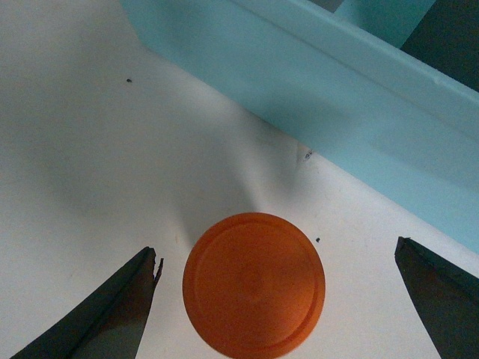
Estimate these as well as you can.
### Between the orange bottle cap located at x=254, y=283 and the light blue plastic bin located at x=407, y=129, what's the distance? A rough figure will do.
4 in

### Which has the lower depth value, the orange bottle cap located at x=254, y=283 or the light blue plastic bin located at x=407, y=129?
The orange bottle cap

